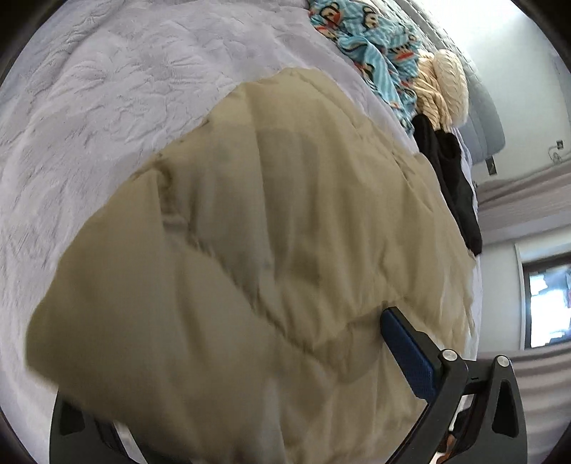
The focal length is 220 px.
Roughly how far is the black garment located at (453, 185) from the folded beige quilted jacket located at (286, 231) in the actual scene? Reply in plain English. roughly 53.4 cm
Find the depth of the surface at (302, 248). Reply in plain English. Roughly 9.8 cm from the viewpoint.
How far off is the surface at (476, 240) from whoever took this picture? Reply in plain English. It's about 51.8 cm away.
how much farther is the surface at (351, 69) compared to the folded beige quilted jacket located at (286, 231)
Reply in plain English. Looks like 11.8 cm.
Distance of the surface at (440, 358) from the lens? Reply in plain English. Around 6.0 cm.
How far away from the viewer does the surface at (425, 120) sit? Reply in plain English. I'd say 40.9 cm.
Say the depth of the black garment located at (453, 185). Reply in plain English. Roughly 41.3 cm.
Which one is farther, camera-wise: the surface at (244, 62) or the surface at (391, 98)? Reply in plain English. The surface at (391, 98) sits farther back.
